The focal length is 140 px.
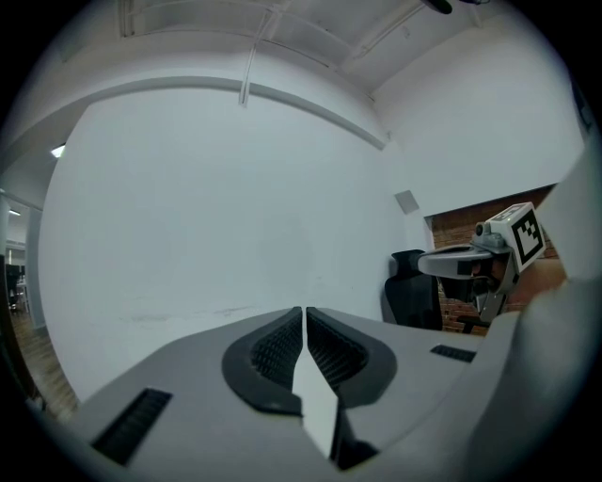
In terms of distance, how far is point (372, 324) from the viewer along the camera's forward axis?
0.072m

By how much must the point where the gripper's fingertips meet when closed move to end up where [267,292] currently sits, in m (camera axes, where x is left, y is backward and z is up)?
(0.127, -0.377, -0.134)

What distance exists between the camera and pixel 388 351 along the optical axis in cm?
4.8

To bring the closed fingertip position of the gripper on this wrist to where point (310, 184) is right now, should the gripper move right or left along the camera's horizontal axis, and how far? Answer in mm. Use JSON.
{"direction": "right", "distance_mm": 40}

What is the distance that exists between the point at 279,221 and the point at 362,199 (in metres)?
0.563

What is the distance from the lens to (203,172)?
0.428 metres

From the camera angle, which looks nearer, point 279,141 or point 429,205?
point 279,141

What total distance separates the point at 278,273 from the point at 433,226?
1.418m

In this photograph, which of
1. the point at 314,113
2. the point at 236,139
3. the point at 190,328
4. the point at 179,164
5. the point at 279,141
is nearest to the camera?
the point at 190,328

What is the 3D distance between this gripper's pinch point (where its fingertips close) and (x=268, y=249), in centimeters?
42.1

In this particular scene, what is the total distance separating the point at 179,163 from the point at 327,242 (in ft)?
2.252

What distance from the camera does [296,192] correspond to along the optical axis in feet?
1.968

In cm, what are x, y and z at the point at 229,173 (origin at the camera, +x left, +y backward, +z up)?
(26.5, -47.4, 25.1)

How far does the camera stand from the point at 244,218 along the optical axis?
48.3 centimetres

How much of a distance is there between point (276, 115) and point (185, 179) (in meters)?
0.567

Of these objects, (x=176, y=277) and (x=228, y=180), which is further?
(x=228, y=180)

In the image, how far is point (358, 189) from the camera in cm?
81.1

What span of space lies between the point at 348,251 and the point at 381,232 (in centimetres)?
35.3

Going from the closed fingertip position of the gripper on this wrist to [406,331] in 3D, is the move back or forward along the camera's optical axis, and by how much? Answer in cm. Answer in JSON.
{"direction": "back", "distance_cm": 5.4}

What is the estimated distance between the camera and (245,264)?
0.465 m

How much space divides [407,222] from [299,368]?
4.318ft

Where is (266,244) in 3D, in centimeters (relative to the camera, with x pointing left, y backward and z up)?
(12.4, -51.0, -1.5)

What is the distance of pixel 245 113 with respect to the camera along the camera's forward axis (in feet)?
1.729

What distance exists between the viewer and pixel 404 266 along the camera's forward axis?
78.5 cm

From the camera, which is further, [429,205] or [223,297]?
[429,205]

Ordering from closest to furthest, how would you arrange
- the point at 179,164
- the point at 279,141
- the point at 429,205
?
the point at 179,164, the point at 279,141, the point at 429,205

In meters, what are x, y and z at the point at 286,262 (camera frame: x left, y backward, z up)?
(0.054, -0.538, -0.084)
